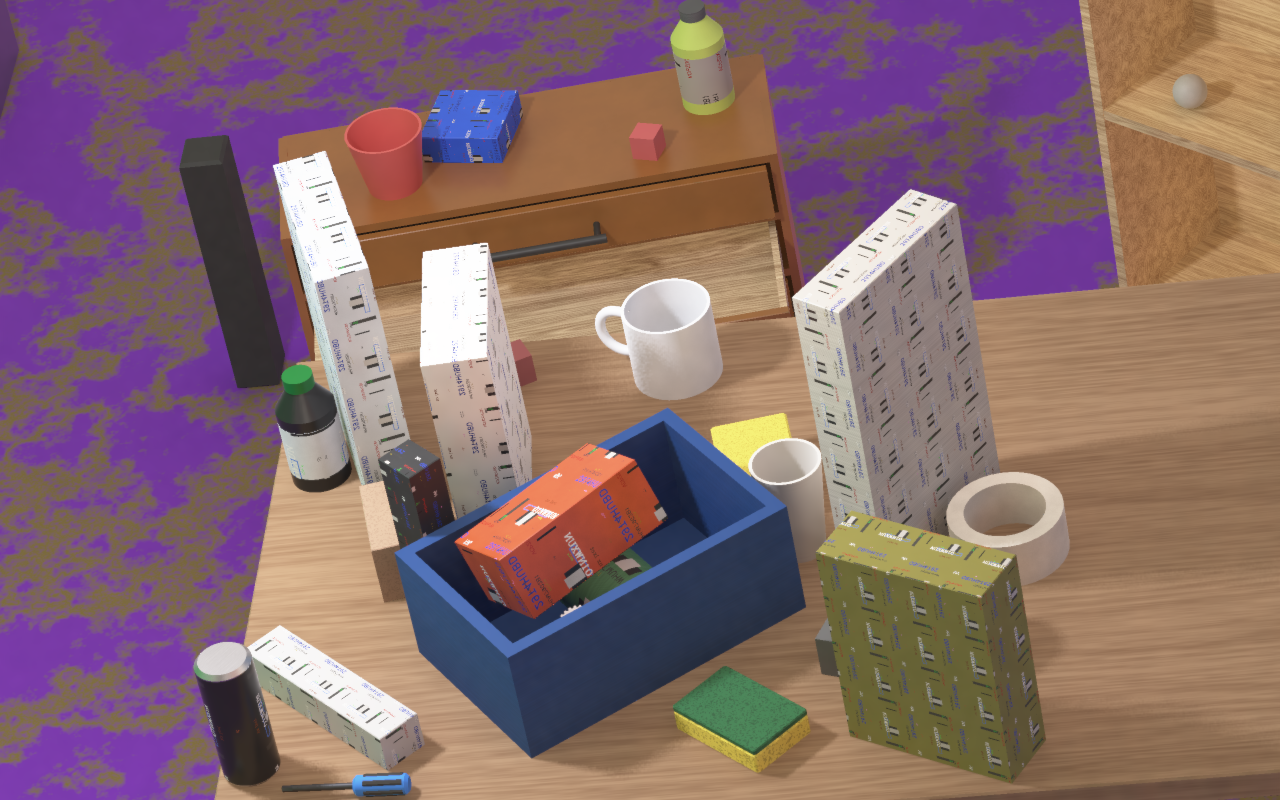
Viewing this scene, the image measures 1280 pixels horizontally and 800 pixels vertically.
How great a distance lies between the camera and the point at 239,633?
21.038ft

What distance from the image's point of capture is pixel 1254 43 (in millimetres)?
6039

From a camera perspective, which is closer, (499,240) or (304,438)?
(304,438)

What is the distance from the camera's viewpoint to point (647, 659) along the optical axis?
195.72 inches

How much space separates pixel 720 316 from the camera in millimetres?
6312

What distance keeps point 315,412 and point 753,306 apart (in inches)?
45.40

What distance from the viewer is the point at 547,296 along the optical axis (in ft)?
20.991

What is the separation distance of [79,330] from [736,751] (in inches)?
88.07

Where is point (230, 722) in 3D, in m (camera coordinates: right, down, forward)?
(-0.365, 0.288, 4.930)

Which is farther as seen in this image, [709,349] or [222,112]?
[222,112]

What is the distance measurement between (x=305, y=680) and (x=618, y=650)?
0.977 feet

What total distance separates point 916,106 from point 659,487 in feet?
6.440

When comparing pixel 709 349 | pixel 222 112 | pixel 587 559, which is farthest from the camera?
pixel 222 112

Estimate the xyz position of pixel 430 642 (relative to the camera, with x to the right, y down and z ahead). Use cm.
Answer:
(-19.1, 22.2, 505.0)

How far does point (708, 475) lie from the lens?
5.074 m

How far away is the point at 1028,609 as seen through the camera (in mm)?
4997

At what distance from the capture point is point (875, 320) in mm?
4901
